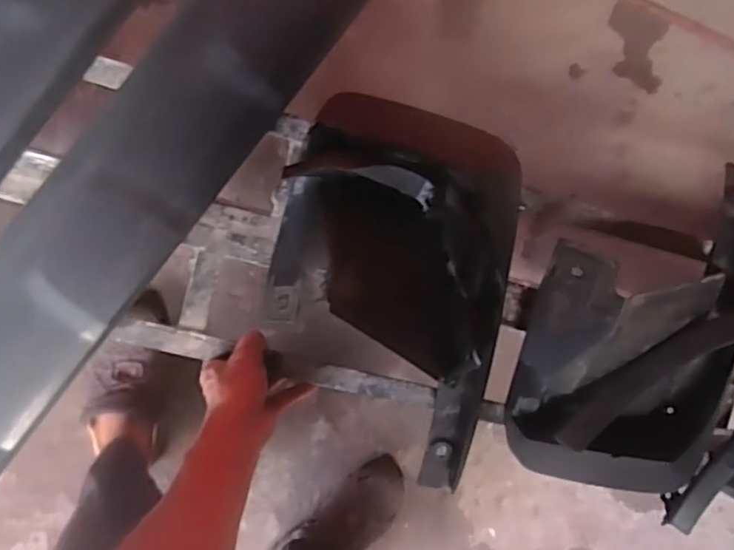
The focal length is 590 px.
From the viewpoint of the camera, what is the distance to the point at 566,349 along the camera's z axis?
0.58 meters

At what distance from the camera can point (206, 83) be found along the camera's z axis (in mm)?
565

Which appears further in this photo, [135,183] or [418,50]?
[418,50]

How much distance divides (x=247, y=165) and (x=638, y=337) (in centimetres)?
61.7

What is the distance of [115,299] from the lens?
1.941 feet

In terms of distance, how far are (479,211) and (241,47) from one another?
0.912ft

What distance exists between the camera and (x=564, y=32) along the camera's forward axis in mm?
940

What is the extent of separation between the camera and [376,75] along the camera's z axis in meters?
0.94

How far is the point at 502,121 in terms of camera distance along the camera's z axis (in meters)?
0.97

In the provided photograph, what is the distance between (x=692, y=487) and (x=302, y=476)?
59.2 centimetres

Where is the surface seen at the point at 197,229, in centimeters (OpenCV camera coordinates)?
(-16.9, -4.6, 60.9)

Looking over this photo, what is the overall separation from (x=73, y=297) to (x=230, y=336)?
0.15 meters

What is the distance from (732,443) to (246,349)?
529 millimetres

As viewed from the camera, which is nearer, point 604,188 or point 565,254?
point 565,254

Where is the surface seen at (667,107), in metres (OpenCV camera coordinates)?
(0.505, -0.282, 0.959)

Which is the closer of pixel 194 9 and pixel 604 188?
pixel 194 9

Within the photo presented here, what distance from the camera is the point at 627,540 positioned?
39.45 inches

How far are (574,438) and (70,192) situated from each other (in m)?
0.53

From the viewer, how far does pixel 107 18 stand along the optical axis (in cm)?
57.9

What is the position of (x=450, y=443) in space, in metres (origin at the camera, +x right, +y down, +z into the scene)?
(0.092, 0.184, 0.639)

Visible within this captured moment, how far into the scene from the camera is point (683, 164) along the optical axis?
3.148 feet
